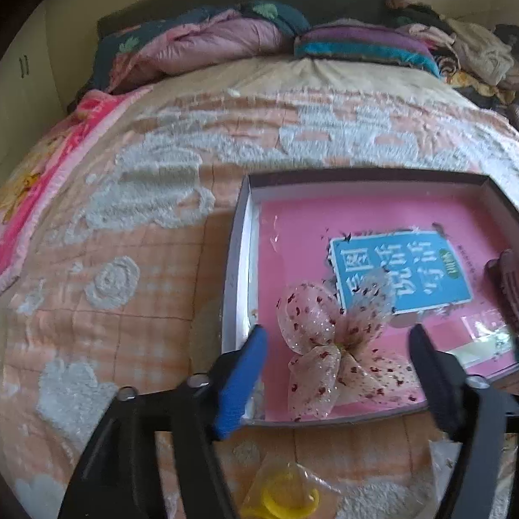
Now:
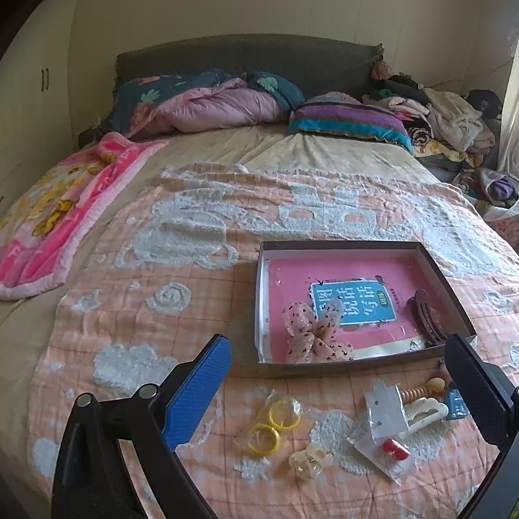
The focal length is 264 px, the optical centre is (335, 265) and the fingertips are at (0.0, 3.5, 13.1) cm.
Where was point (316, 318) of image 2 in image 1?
[342, 312]
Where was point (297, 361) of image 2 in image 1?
[309, 410]
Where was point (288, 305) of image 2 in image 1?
[288, 289]
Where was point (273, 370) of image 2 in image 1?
[265, 426]
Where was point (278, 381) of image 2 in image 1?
[278, 435]
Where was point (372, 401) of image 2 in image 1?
[442, 459]
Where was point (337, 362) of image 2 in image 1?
[385, 407]
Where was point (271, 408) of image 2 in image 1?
[267, 488]
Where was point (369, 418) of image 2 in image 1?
[434, 481]
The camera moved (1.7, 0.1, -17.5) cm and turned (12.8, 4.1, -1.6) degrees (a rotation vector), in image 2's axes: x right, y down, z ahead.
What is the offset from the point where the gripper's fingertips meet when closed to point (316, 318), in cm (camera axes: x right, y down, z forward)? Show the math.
Match in image 1: (342, 312)
Lens distortion: small
Without the rotation = (342, 312) rotated by (-12.8, -4.1, 1.6) degrees = (321, 376)
Parallax in y = 376 − 318 = 58 px
Pixels from centre = 376 − 265 = 111 px
Depth = (focal length × move down − pixels from centre × move ahead) ÷ parallax = (264 × 0.1 − 111 × (-17.5)) ÷ 58 = (26.4 − (-1942.5)) ÷ 58 = 1968.9 ÷ 58 = 33.9 cm
Right of the camera ≈ -2.6 cm
Down from the camera ≈ 7.0 cm
From the fingertips = (right, down, depth) − fingertips = (-2.6, 7.0, 33.9) − (0.0, 3.5, 13.1) = (-2.6, 3.5, 20.8) cm
Would closing now pinch that exact spot? no
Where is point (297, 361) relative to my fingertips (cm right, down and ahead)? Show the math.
Match in image 1: (309, 410)
Lens distortion: noticeable, but triangulation still works here
Without the rotation = (309, 410) rotated by (-12.8, -4.1, 1.6) degrees = (278, 500)
Parallax in y = 500 − 361 = 139 px
Pixels from centre = 500 − 265 = 235 px
Depth = (focal length × move down − pixels from centre × move ahead) ÷ parallax = (264 × 0.1 − 235 × (-17.5)) ÷ 139 = (26.4 − (-4112.5)) ÷ 139 = 4138.9 ÷ 139 = 29.8 cm
Right of the camera ≈ -4.5 cm
Down from the camera ≈ 11.5 cm
From the fingertips = (right, down, depth) − fingertips = (-4.5, 11.5, 29.8) − (0.0, 3.5, 13.1) = (-4.5, 8.0, 16.7) cm
Would closing now pinch that exact spot? no
